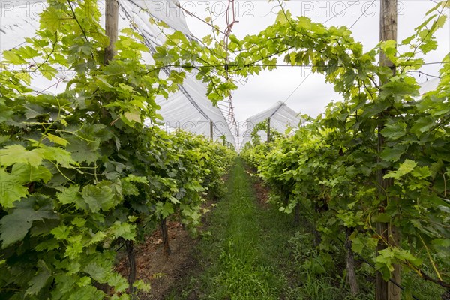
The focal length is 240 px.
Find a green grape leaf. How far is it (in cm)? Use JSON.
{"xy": [39, 278], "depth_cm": 92.8}
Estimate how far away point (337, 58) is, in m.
1.226
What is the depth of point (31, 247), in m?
0.957
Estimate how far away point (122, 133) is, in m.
1.228
